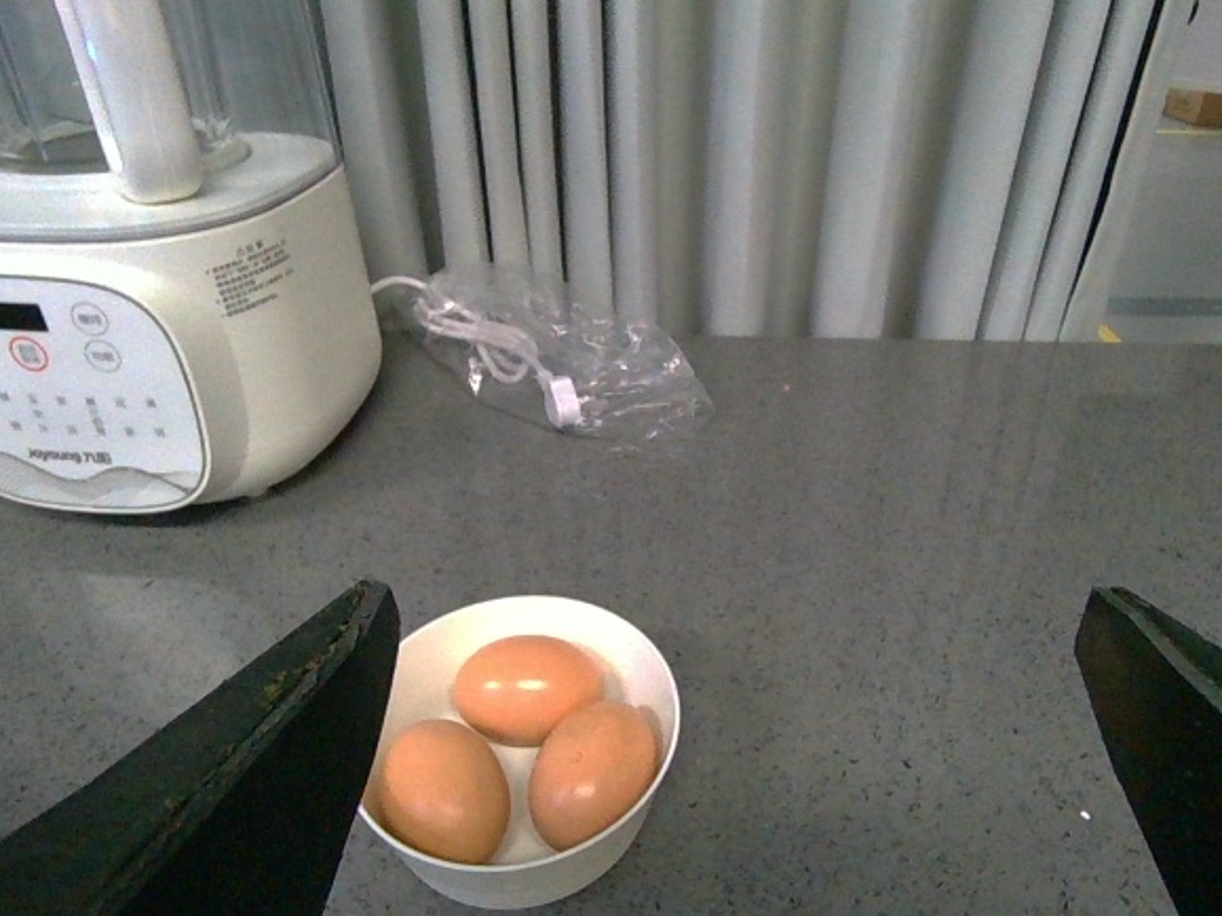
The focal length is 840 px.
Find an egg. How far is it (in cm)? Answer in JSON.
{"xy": [440, 779], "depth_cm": 28.4}
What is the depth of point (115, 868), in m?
0.060
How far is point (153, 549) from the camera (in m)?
0.448
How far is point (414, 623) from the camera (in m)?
0.403
